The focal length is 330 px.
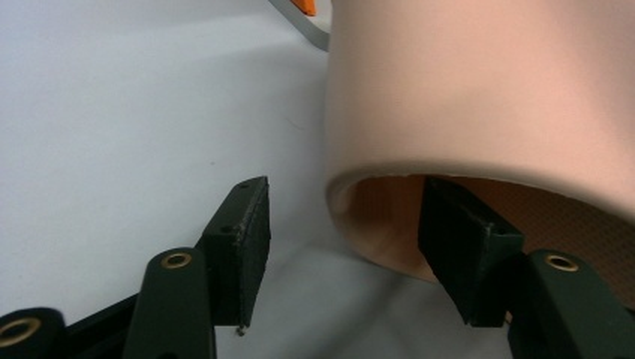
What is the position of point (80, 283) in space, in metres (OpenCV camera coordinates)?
(-0.077, 0.034, 0.104)

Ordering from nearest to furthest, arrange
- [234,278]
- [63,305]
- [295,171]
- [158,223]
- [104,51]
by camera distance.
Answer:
[234,278]
[63,305]
[158,223]
[295,171]
[104,51]

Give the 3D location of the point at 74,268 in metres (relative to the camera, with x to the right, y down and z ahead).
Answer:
(-0.080, 0.029, 0.107)

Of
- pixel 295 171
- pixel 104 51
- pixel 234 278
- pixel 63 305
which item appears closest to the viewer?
pixel 234 278

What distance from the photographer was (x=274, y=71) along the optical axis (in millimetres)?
185

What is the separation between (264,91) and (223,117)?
0.094 ft

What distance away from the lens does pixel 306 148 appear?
15.5 cm

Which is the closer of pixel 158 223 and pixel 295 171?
pixel 158 223

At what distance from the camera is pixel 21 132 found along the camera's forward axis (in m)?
0.13

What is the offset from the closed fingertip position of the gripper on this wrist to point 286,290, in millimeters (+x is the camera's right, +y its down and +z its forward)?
(-20, 32, 1)

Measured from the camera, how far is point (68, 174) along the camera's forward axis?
126mm

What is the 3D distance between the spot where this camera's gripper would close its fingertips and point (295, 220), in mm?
27

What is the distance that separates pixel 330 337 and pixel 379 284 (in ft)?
0.09

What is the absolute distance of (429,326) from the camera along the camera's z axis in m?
0.12

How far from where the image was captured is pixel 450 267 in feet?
0.26

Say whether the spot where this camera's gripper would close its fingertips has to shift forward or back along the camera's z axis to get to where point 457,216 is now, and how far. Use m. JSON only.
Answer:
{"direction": "back", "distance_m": 0.037}

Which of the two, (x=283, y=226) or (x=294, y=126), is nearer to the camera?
(x=283, y=226)

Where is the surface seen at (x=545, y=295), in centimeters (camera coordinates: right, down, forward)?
(3.9, 2.0, 5.5)

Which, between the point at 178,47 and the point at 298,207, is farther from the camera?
the point at 178,47

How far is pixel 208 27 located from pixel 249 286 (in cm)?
18.0

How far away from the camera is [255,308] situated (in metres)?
0.11

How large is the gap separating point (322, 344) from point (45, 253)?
97mm

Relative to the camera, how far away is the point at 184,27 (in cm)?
19.6

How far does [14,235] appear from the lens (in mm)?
110

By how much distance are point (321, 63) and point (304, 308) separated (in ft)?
0.47

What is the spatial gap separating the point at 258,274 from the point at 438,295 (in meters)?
0.07

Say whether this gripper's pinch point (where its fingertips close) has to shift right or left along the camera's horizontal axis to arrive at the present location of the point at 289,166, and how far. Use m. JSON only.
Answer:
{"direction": "left", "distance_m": 0.022}
